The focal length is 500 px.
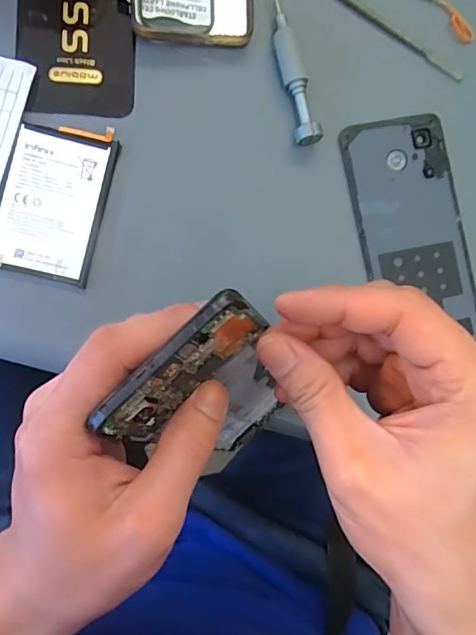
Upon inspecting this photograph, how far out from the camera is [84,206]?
309 mm

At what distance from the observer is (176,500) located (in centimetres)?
19.2

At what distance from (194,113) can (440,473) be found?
0.27 metres

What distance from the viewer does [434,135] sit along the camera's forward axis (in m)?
0.34

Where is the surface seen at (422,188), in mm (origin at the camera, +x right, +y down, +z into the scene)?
(126, -89, 342)

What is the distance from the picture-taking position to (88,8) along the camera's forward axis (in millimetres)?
319

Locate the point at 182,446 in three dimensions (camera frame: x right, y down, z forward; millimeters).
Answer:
(-22, 50, 194)

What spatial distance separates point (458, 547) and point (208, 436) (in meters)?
0.10

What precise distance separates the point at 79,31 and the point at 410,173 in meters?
0.24

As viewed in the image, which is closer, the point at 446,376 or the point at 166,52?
the point at 446,376

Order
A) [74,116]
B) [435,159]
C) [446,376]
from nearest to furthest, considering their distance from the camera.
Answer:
[446,376]
[74,116]
[435,159]

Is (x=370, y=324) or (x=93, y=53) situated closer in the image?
(x=370, y=324)

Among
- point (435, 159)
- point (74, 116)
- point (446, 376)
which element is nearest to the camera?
point (446, 376)

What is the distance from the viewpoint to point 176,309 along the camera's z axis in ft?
0.61

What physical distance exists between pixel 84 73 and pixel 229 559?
0.37m

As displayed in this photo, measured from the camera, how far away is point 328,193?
33.8 centimetres

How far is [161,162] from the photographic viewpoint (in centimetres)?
32.5

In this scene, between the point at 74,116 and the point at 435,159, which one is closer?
the point at 74,116

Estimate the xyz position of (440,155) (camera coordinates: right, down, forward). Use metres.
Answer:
(0.140, -0.112, 0.344)

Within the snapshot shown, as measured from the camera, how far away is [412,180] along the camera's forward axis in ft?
1.12

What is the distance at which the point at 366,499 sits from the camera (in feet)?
0.59

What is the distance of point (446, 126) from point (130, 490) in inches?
12.40
